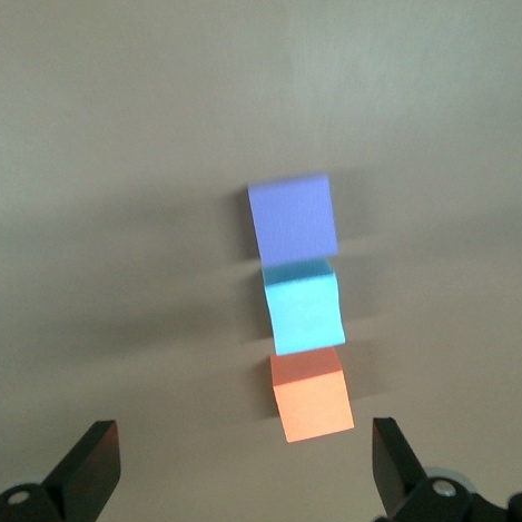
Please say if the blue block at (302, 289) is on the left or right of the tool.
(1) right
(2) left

(1) right

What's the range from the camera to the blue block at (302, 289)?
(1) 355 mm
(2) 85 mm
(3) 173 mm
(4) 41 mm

(1) 355 mm

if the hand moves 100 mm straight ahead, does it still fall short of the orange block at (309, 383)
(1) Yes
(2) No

(1) Yes

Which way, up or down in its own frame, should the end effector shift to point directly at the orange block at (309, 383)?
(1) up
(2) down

(2) down

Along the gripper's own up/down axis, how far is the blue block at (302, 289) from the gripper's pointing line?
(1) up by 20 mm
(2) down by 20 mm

(1) up by 20 mm

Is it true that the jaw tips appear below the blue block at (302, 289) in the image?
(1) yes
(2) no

(1) yes

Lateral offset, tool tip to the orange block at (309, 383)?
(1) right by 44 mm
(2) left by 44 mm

(1) right by 44 mm

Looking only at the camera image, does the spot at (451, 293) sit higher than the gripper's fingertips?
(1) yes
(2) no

(1) yes

